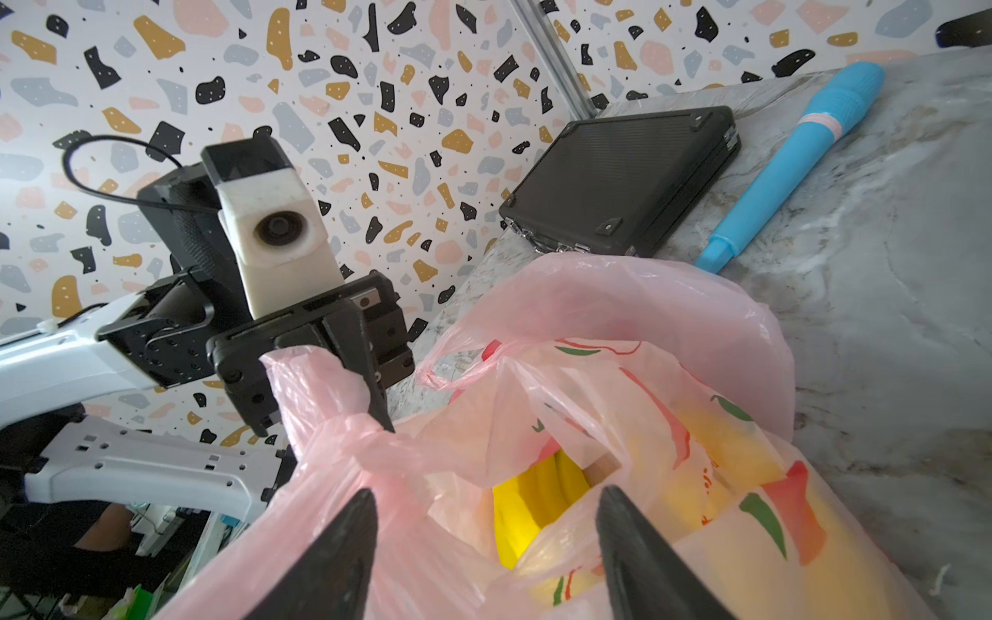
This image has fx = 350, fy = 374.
Seen from the camera, the black case at pixel (x=621, y=177) lies at a depth of 0.437 metres.
Lining the jaws up with the black case at pixel (x=621, y=177) requires a translation of 0.164 metres right and 0.030 metres up.
